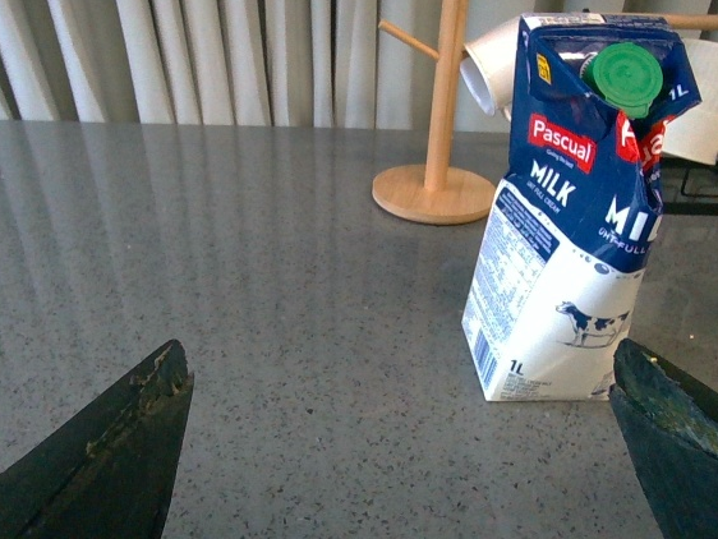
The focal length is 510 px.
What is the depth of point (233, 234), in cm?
45.4
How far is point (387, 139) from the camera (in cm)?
69.8
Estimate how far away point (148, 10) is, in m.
0.652
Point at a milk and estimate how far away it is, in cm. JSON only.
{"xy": [575, 213], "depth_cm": 23.3}
